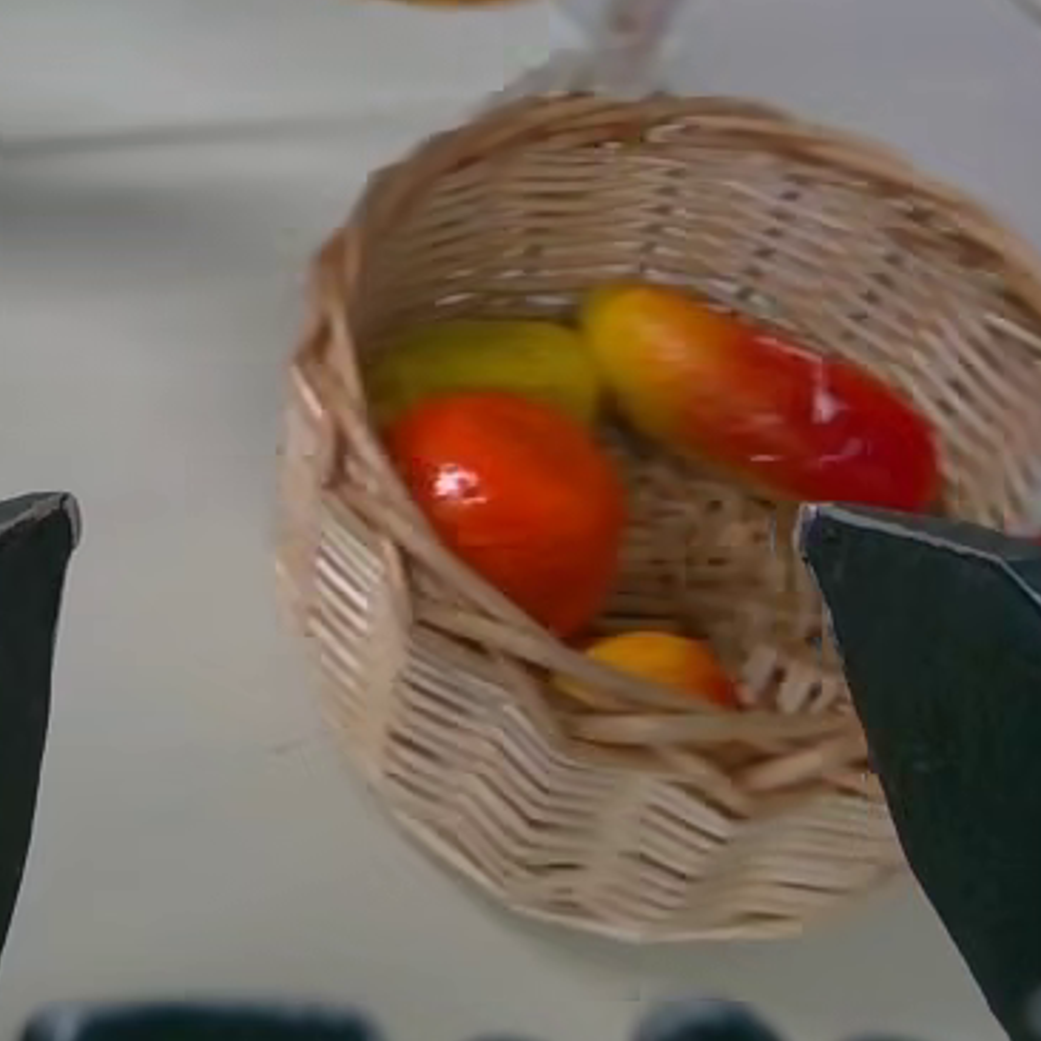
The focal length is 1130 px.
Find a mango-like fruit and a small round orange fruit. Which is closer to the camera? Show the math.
Mango-like fruit: pixel (712, 382), depth ≈ 31.5 cm
Small round orange fruit: pixel (510, 479), depth ≈ 25.3 cm
Depths: 25.3 < 31.5
Answer: small round orange fruit
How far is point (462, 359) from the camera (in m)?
0.304
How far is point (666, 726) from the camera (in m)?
0.188
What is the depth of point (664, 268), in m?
0.343
